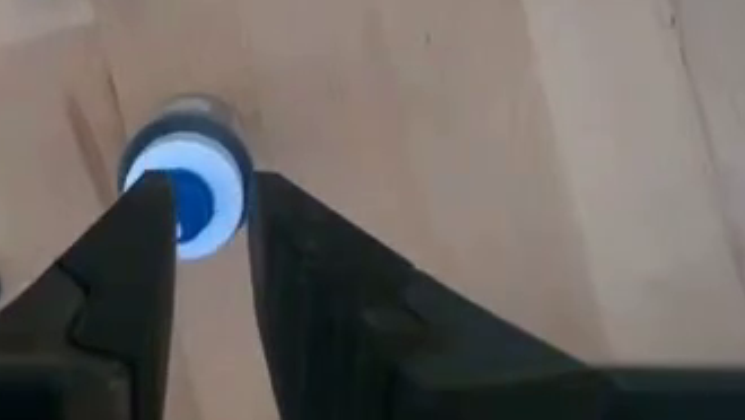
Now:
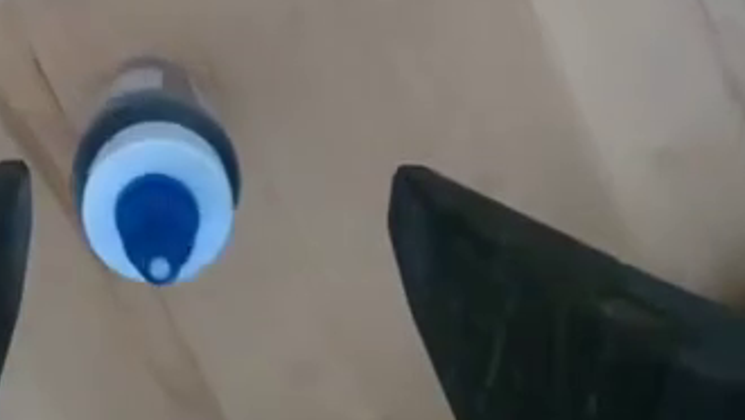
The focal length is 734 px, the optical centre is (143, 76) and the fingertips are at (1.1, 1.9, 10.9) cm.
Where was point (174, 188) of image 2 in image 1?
[200, 183]
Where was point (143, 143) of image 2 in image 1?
[181, 140]
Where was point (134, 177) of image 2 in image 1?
[171, 167]
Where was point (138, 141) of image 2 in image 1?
[178, 138]
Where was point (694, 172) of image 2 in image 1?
[682, 306]
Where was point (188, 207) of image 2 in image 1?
[207, 200]
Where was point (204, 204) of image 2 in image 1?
[219, 202]
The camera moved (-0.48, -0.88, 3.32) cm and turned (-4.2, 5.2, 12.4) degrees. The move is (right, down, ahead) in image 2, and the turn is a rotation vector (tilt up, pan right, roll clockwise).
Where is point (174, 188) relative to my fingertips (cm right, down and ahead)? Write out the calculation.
Match in image 1: (200, 183)
Lens distortion: small
With the camera's turn undone = (200, 183) rotated by (4.2, -5.2, -12.4) degrees = (149, 121)
Disparity in y = 121 - 188 = -67 px
Pixels from centre = 121 - 76 = 45 px
Depth = (focal length * move down - pixels from centre * move ahead) / disparity = (734 * (-0.88) - 45 * 3.32) / (-67) = (-645.92 - 149.4) / (-67) = -795.32 / (-67) = 11.9 cm
Right of the camera = (x - centre x) * depth / focal length = (174 - 143) * 11.9 / 734 = 0.5 cm
Down from the camera = (y - centre y) * depth / focal length = (188 - 76) * 11.9 / 734 = 1.8 cm
Offset = (right, down, depth) - fingertips = (0.5, 1.8, 11.9) - (1.1, 1.9, 10.9) = (-0.6, -0.1, 1.0) cm
Would the fingertips close on that exact spot? maybe
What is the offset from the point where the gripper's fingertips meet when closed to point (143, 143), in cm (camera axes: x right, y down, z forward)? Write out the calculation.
Match in image 1: (181, 140)
Lens distortion: small
With the camera's turn undone = (181, 140) rotated by (4.2, -5.2, -12.4) degrees = (122, 84)
Disparity in y = 84 - 143 = -59 px
Pixels from centre = 84 - 76 = 8 px
Depth = (focal length * move down - pixels from centre * move ahead) / disparity = (734 * (-0.88) - 8 * 3.32) / (-59) = (-645.92 - 26.56) / (-59) = -672.48 / (-59) = 11.4 cm
Right of the camera = (x - centre x) * depth / focal length = (143 - 143) * 11.4 / 734 = 0.0 cm
Down from the camera = (y - centre y) * depth / focal length = (143 - 76) * 11.4 / 734 = 1.0 cm
Offset = (right, down, depth) - fingertips = (0.0, 1.0, 11.4) - (1.1, 1.9, 10.9) = (-1.1, -0.9, 0.5) cm
Would the fingertips close on that exact spot? maybe
